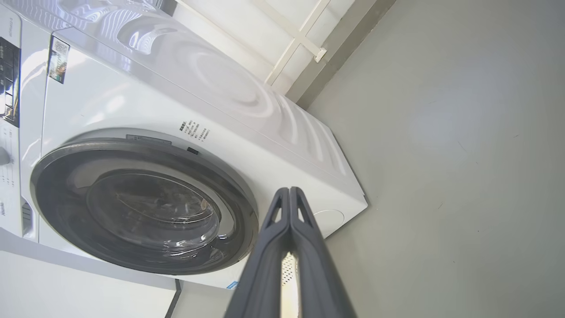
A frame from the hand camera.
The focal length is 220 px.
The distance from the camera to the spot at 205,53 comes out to 53 centimeters.
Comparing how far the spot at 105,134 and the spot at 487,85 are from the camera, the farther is the spot at 487,85.
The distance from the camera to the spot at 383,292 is 43 centimeters.
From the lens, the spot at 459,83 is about 48 centimeters away.
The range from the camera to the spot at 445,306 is 33 centimeters.
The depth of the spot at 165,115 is 35 centimeters.
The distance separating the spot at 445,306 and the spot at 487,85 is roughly 43 centimeters.
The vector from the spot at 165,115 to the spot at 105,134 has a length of 10 centimeters.
